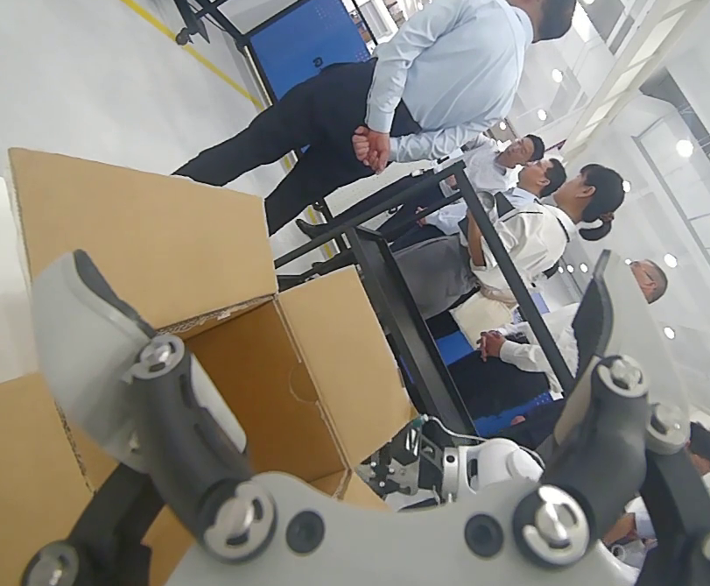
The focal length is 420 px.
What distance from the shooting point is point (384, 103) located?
50.18 inches

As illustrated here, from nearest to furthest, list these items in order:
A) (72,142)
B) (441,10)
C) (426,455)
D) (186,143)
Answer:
1. (426,455)
2. (441,10)
3. (72,142)
4. (186,143)

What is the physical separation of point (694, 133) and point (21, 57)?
6697 millimetres

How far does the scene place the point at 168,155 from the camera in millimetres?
1874

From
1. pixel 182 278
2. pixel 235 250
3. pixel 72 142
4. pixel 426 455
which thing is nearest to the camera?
pixel 182 278

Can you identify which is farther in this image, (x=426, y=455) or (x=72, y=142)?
(x=72, y=142)

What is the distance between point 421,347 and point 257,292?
90.1 centimetres

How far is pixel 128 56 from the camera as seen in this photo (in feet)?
6.185

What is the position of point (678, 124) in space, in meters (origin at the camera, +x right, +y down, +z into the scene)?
(4.380, -2.234, 4.948)

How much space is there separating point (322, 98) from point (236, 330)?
1.076 meters

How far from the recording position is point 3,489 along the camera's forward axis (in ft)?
0.616

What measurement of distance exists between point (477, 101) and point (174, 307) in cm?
129.2

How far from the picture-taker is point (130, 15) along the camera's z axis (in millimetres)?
2048

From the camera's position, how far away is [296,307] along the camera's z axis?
21.48 inches

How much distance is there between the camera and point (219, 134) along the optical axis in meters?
2.434

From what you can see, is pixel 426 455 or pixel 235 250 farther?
pixel 426 455

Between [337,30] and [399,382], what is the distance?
3447mm

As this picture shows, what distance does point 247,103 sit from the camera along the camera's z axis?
10.125 feet

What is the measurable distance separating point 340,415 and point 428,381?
68.8 cm

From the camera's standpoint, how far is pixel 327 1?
3.205 metres

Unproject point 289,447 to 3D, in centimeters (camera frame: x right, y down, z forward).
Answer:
(-7.9, 18.6, 54.4)

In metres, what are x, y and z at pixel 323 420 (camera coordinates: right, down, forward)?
(-0.037, 0.152, 0.531)

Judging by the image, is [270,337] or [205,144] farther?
[205,144]
